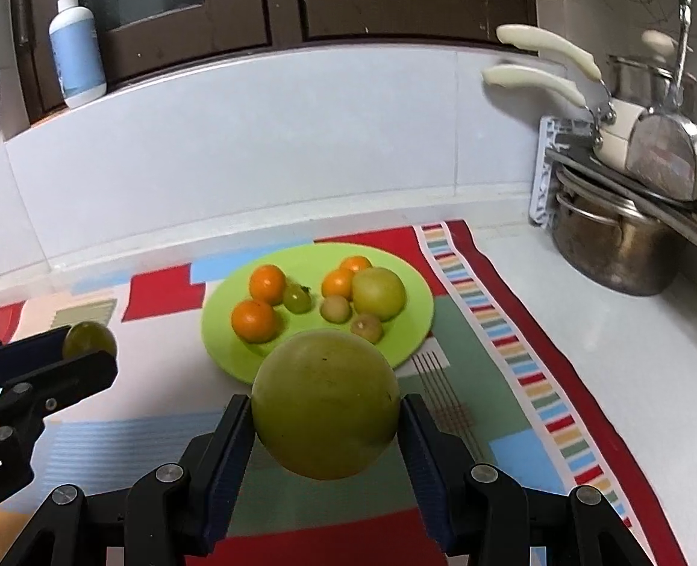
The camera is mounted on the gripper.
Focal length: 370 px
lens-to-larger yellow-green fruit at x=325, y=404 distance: 4 inches
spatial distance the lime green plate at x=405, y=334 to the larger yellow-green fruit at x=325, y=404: 9 inches
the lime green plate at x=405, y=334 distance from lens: 12 inches
